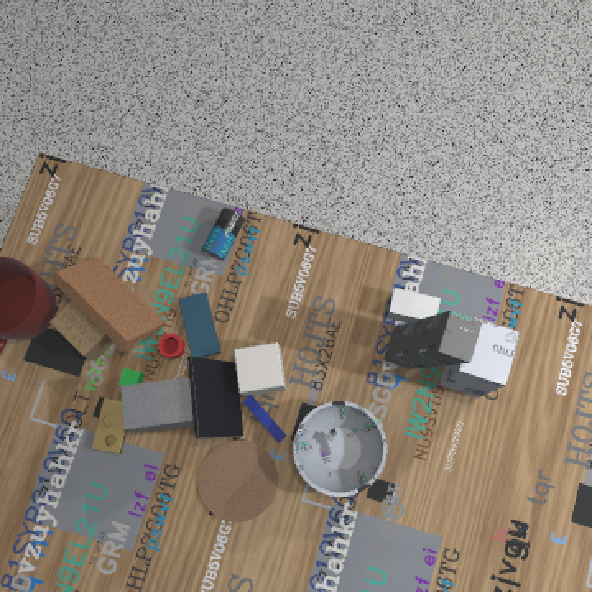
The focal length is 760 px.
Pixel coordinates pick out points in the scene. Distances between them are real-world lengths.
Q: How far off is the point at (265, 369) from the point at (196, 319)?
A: Around 12.3 cm.
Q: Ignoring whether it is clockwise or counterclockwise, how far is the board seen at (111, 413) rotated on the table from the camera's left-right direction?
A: Around 79°.
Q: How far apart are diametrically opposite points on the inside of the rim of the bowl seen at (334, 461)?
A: Around 10.2 cm.
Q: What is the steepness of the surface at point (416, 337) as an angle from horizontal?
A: Around 76°.
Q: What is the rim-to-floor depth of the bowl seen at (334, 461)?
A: Around 4.7 cm.
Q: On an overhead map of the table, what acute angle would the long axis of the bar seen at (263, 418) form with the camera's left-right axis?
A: Around 49°.
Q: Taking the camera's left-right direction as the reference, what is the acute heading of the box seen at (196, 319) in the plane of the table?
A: Around 75°.
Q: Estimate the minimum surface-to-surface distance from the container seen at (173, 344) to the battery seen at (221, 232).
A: Around 11.3 cm.
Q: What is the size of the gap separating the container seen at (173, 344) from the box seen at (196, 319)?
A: Around 0.6 cm.
